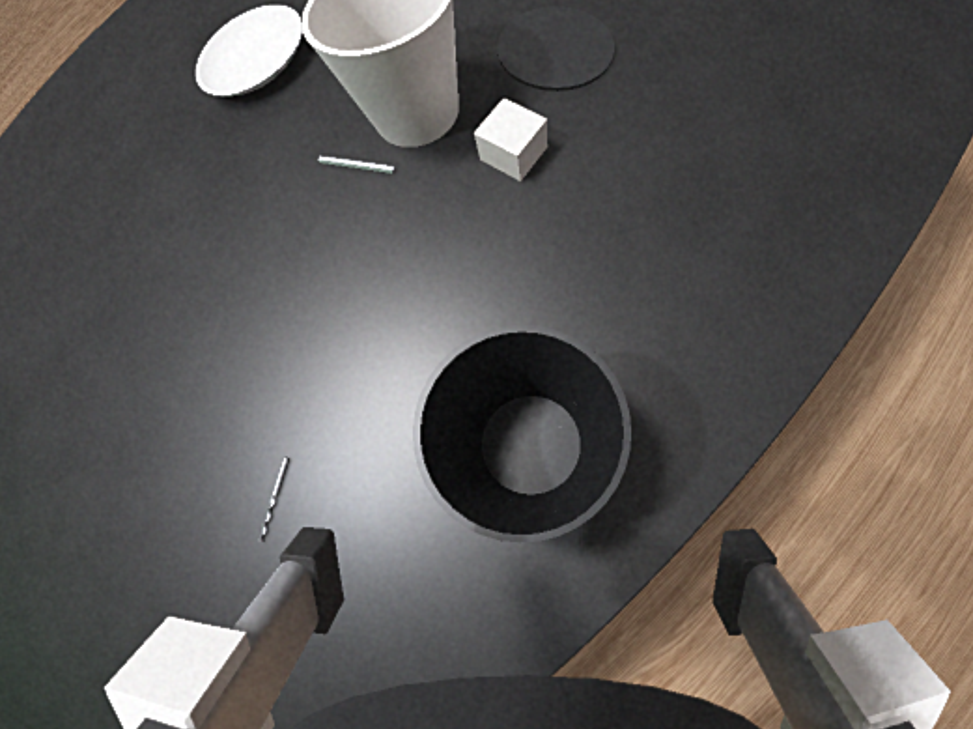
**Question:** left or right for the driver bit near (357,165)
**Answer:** Left

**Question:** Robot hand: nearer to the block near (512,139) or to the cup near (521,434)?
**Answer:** The cup

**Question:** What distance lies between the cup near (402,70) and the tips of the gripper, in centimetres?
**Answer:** 25.5 cm

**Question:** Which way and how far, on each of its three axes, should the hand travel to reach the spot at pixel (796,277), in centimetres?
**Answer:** 16.8 cm to the right / 7.3 cm up / 20.0 cm forward

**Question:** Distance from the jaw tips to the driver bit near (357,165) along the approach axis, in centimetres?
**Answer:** 23.9 cm

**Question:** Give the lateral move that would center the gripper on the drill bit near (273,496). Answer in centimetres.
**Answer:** 15.3 cm to the left

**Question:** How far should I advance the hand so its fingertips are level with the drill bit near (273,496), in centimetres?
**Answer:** 15.9 cm

